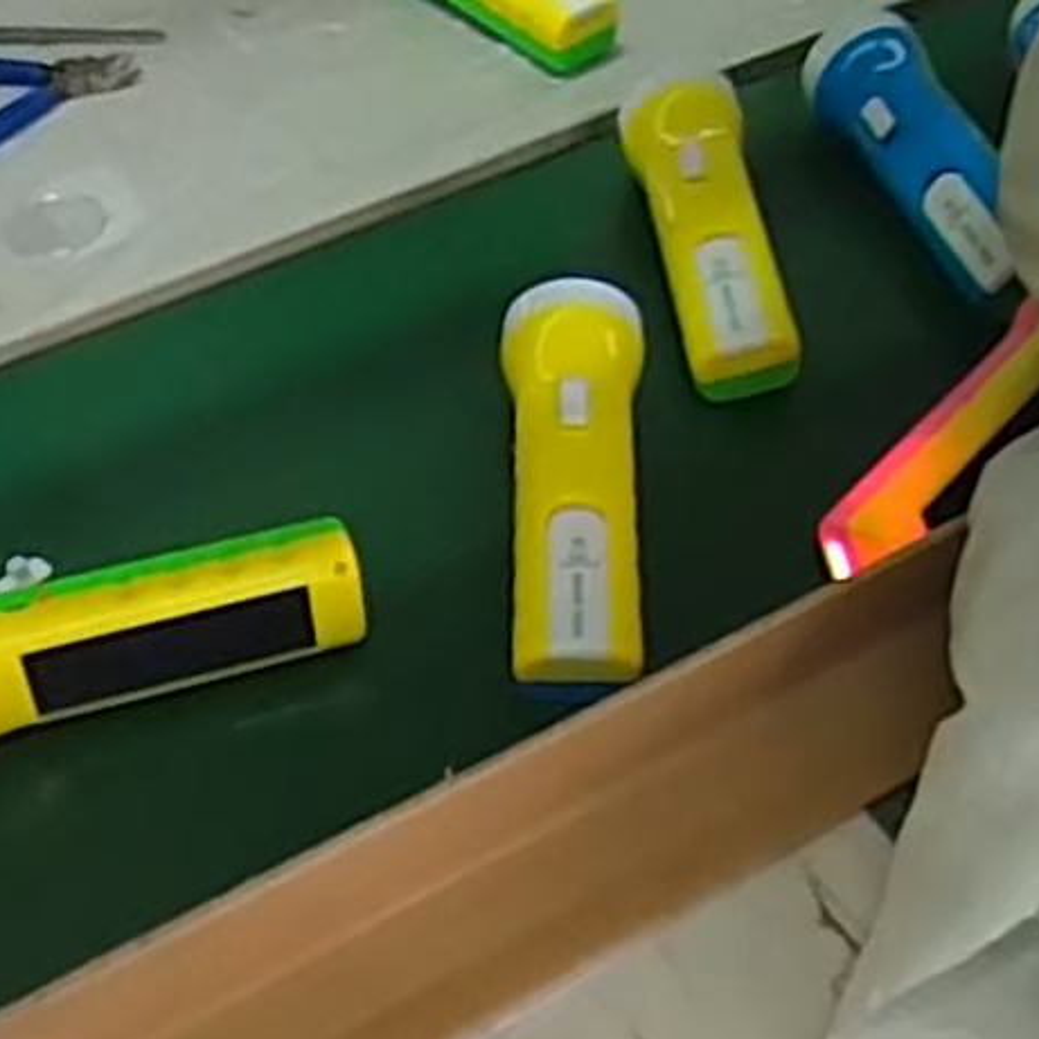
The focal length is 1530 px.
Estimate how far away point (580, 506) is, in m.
0.516
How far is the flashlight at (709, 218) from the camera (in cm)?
62.6
